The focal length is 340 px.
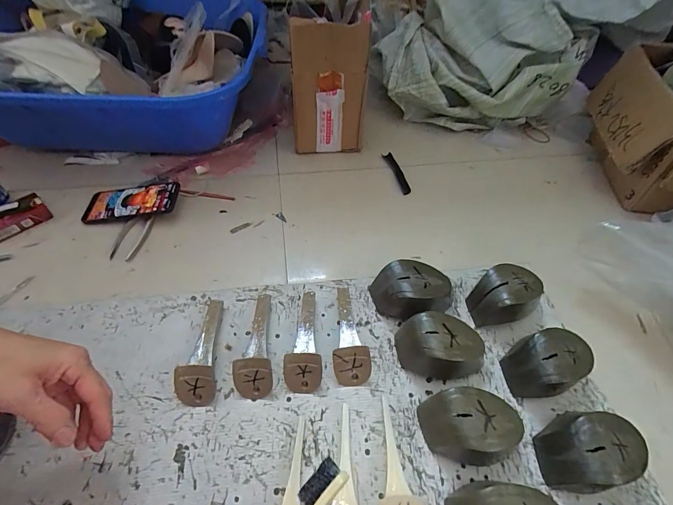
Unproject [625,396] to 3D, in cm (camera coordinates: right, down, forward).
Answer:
(38.1, 19.0, 44.4)

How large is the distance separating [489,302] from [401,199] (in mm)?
286

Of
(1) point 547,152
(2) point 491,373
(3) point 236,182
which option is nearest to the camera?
(2) point 491,373

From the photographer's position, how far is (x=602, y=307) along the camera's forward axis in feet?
1.720

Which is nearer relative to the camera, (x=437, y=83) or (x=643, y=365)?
(x=643, y=365)

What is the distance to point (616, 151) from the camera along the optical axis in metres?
0.651

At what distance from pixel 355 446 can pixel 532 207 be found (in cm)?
59.5

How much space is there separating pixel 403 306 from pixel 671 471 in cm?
35.4

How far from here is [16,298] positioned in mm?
500

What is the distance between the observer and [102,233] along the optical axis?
586mm

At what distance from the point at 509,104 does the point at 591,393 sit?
610mm

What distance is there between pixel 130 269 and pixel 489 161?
0.741m

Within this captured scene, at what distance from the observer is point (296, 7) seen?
103.5 centimetres

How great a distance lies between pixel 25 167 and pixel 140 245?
0.364 meters

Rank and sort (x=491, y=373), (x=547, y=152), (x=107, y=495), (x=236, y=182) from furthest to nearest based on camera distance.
(x=547, y=152) > (x=236, y=182) > (x=491, y=373) > (x=107, y=495)

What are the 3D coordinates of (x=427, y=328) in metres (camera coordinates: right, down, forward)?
(0.115, 0.097, 0.427)

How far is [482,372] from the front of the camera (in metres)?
0.458

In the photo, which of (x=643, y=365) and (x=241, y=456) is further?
(x=643, y=365)

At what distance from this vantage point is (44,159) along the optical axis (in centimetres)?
70.5

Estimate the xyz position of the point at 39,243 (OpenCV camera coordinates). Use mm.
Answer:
(-500, -16, 567)

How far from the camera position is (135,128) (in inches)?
24.80

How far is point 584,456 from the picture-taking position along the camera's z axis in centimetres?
35.0

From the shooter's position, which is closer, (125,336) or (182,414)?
(182,414)
